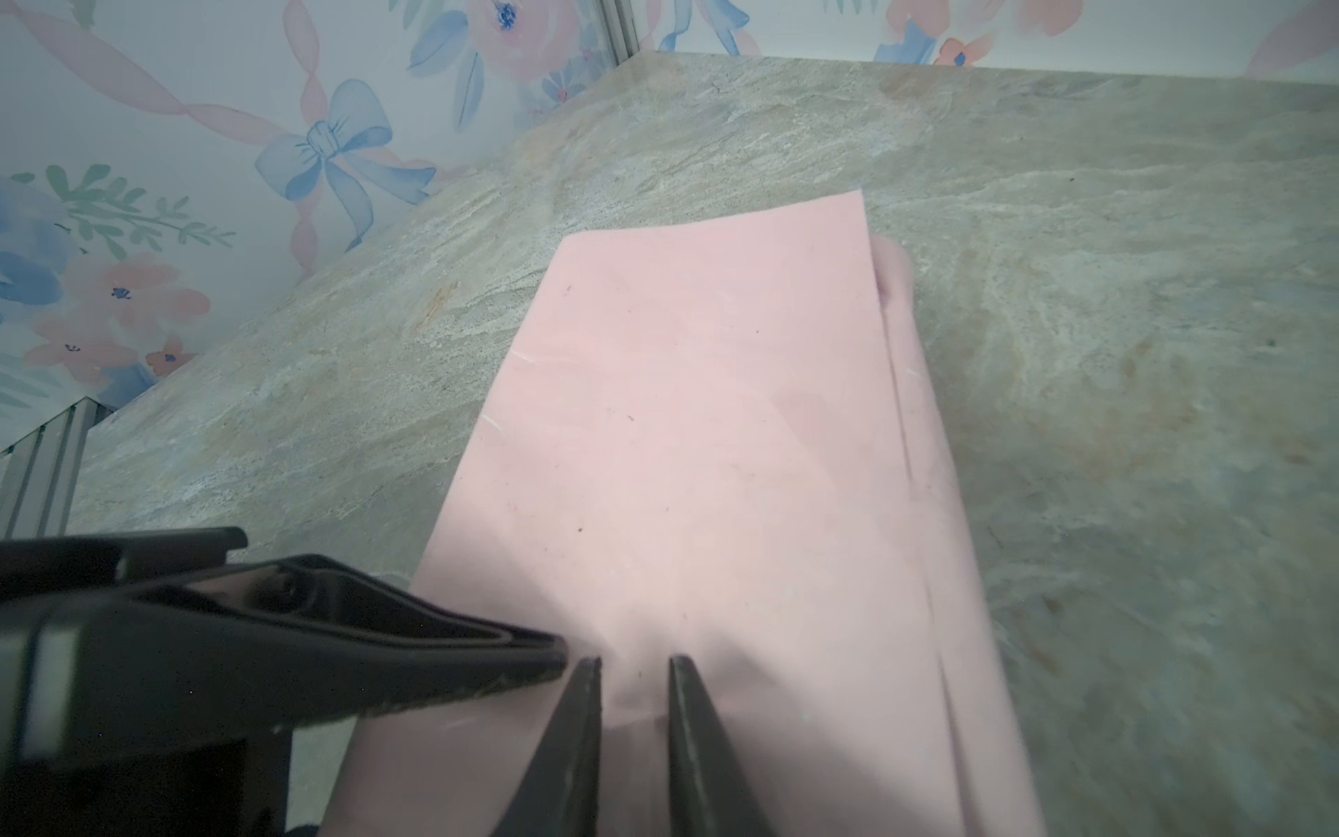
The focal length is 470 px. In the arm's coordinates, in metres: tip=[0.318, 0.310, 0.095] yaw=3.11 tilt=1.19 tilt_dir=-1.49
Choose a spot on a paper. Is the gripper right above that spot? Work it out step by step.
Paper: pixel (704, 495)
Going straight down, the gripper lands at: (636, 693)
Offset right in the image: about 0.019 m
Offset up in the image: about 0.042 m
Image right, in the arm's axes = (cos(yaw), sin(yaw)) = (cos(3.11), sin(3.11)) = (-1.000, 0.032)
Image up, in the arm's axes = (-sin(yaw), cos(yaw)) = (-0.032, -1.000)
Move = offset right * image right + offset up * image up = 0.019 * (-1.000, 0.032) + 0.042 * (-0.032, -1.000) = (-0.020, -0.041) m
Goal = tip + move = (0.318, 0.310) + (-0.020, -0.041) = (0.298, 0.269) m
Distance to move = sqrt((-0.020)^2 + (-0.041)^2) = 0.046 m
Lined up (within 0.02 m)? 0.046 >= 0.02, so no
